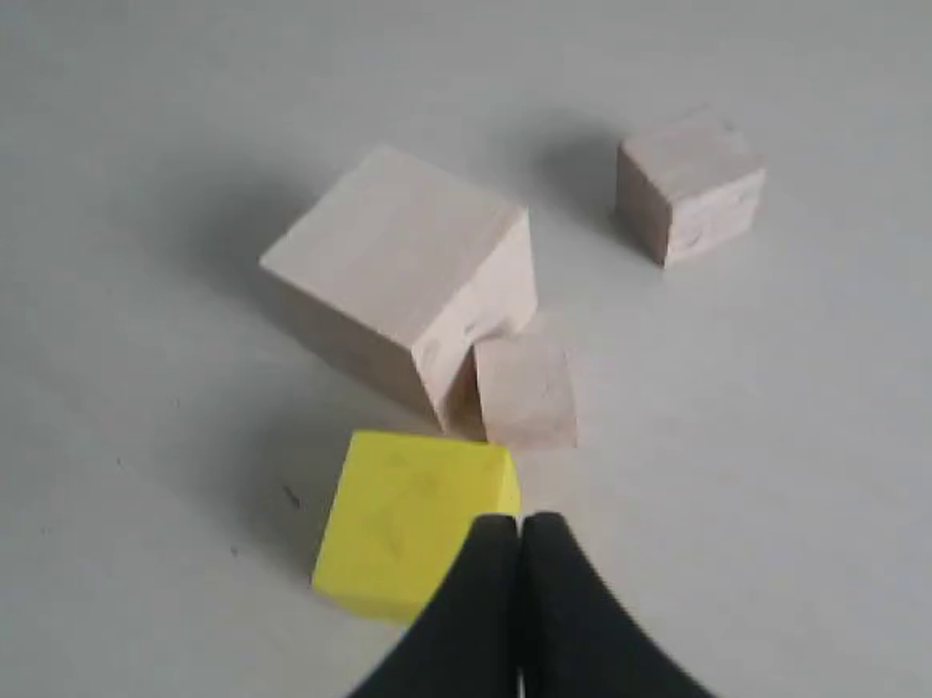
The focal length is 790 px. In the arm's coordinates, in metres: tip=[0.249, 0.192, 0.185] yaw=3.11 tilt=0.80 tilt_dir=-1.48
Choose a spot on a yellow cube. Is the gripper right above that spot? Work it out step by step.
Yellow cube: pixel (410, 495)
Where the gripper would land: (564, 669)
Offset right in the image ≈ -0.053 m
Offset up in the image ≈ 0.053 m
Image right, in the arm's axes = (cos(yaw), sin(yaw)) = (cos(3.11), sin(3.11)) = (-1.000, 0.032)
Image up, in the arm's axes = (-sin(yaw), cos(yaw)) = (-0.032, -1.000)
Move = offset right × image right + offset up × image up = -0.053 × (-1.000, 0.032) + 0.053 × (-0.032, -1.000) = (0.051, -0.055) m
New position = tip + move = (0.249, 0.192) + (0.051, -0.055) = (0.300, 0.137) m
Distance to move = √(0.051² + (-0.055)²) = 0.075 m
Lined up (within 0.02 m)? 0.075 ≥ 0.02, so no
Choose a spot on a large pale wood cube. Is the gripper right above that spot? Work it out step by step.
Large pale wood cube: pixel (407, 264)
Where the gripper would land: (564, 669)
Offset right in the image ≈ -0.058 m
Offset up in the image ≈ 0.144 m
Image right, in the arm's axes = (cos(yaw), sin(yaw)) = (cos(3.11), sin(3.11)) = (-1.000, 0.032)
Image up, in the arm's axes = (-sin(yaw), cos(yaw)) = (-0.032, -1.000)
Move = offset right × image right + offset up × image up = -0.058 × (-1.000, 0.032) + 0.144 × (-0.032, -1.000) = (0.053, -0.146) m
New position = tip + move = (0.249, 0.192) + (0.053, -0.146) = (0.302, 0.046) m
Distance to move = √(0.053² + (-0.146)²) = 0.155 m
Lined up (within 0.02 m)? 0.155 ≥ 0.02, so no
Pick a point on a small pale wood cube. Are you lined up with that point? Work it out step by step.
Small pale wood cube: pixel (689, 175)
Where the gripper would land: (564, 669)
Offset right in the image ≈ 0.061 m
Offset up in the image ≈ 0.211 m
Image right, in the arm's axes = (cos(yaw), sin(yaw)) = (cos(3.11), sin(3.11)) = (-1.000, 0.032)
Image up, in the arm's axes = (-sin(yaw), cos(yaw)) = (-0.032, -1.000)
Move = offset right × image right + offset up × image up = 0.061 × (-1.000, 0.032) + 0.211 × (-0.032, -1.000) = (-0.068, -0.209) m
New position = tip + move = (0.249, 0.192) + (-0.068, -0.209) = (0.181, -0.017) m
Distance to move = √((-0.068)² + (-0.209)²) = 0.220 m
Lined up (within 0.02 m)? 0.220 ≥ 0.02, so no
